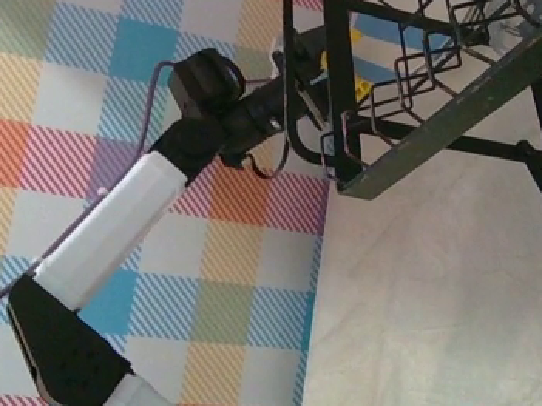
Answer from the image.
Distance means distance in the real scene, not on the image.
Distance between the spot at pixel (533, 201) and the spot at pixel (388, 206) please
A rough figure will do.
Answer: That's roughly 229 millimetres.
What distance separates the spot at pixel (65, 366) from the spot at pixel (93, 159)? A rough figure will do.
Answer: I'd say 369 millimetres.
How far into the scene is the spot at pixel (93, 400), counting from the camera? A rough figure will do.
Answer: Depth: 523 millimetres.
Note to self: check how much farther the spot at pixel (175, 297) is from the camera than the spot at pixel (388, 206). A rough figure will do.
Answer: It's 121 millimetres deeper.
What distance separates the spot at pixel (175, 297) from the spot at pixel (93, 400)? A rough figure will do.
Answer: Close to 341 millimetres.
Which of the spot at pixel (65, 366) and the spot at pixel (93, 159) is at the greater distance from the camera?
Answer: The spot at pixel (93, 159) is further.
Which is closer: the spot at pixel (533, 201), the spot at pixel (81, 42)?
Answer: Should be the spot at pixel (533, 201).
